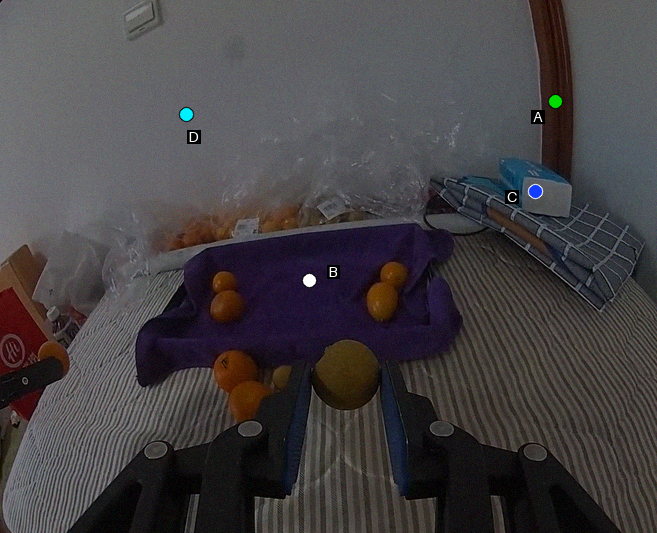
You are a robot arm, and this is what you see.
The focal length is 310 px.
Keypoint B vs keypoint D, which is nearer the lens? Keypoint B is the nearer one.
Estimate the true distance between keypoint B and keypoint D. Around 17 in.
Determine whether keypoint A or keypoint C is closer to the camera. Closer: keypoint C
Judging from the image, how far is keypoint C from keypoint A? 12 in
